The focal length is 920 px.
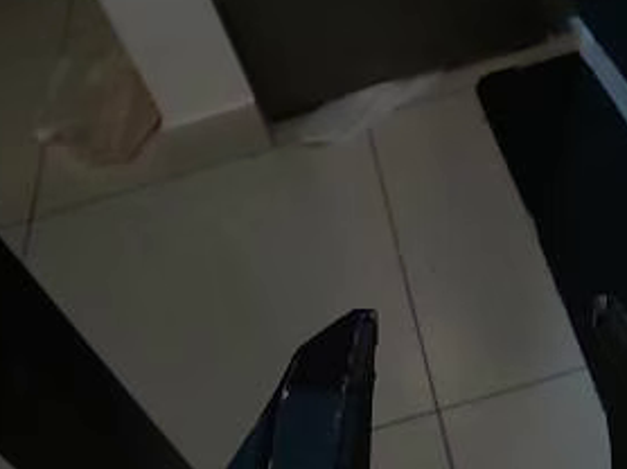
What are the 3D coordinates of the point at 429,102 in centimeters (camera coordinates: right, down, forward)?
(16.7, -18.8, 130.1)

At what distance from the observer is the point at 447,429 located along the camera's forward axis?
932 millimetres

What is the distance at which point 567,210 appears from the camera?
1079mm

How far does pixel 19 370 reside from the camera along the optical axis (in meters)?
0.34

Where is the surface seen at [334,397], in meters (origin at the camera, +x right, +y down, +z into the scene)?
(0.002, 0.015, 0.086)

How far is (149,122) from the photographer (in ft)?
4.75

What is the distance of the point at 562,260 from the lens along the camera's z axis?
40.57 inches

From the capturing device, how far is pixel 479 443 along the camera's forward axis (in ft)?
2.99

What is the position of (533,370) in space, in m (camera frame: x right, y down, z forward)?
(0.230, 0.142, 0.944)

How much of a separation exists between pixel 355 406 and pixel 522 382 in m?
0.89

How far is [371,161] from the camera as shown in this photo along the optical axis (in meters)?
1.25

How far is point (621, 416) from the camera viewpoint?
0.10m

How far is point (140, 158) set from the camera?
1414 millimetres
